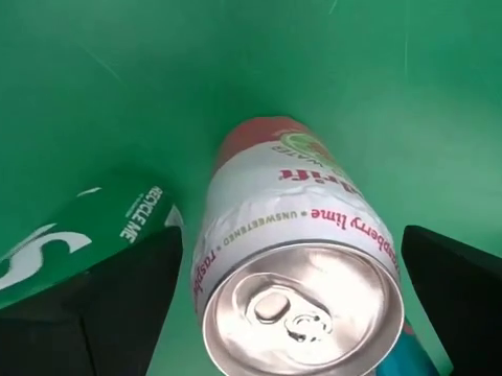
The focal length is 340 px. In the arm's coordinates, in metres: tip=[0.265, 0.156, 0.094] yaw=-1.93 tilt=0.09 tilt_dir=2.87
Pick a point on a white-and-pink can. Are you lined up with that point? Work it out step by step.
White-and-pink can: at (295, 226)
Where the gripper would land: (300, 245)
Error right in the picture ≈ -0.003 m
Error up in the picture ≈ 0.016 m
Picture right, in the arm's axes = (cos(yaw), sin(yaw)) = (cos(-1.93), sin(-1.93)) = (-0.352, -0.936)
Picture up, in the arm's axes = (-sin(yaw), cos(yaw)) = (0.936, -0.352)
Move = error right · picture right + error up · picture up = -0.003 · (-0.352, -0.936) + 0.016 · (0.936, -0.352) = (0.016, -0.003) m
Goal = tip + move = (0.265, 0.156) + (0.016, -0.003) = (0.281, 0.153) m
Distance to move = √(0.016² + (-0.003)²) = 0.016 m
Lined up (within 0.02 m)? 0.016 < 0.02, so yes
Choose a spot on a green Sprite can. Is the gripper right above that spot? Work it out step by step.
Green Sprite can: at (92, 242)
Where the gripper would land: (300, 245)
Error right in the picture ≈ -0.076 m
Error up in the picture ≈ -0.009 m
Picture right, in the arm's axes = (cos(yaw), sin(yaw)) = (cos(-1.93), sin(-1.93)) = (-0.352, -0.936)
Picture up, in the arm's axes = (-sin(yaw), cos(yaw)) = (0.936, -0.352)
Move = error right · picture right + error up · picture up = -0.076 · (-0.352, -0.936) + (-0.009) · (0.936, -0.352) = (0.018, 0.074) m
Goal = tip + move = (0.265, 0.156) + (0.018, 0.074) = (0.283, 0.230) m
Distance to move = √(0.018² + 0.074²) = 0.076 m
Lined up (within 0.02 m)? 0.076 ≥ 0.02, so no
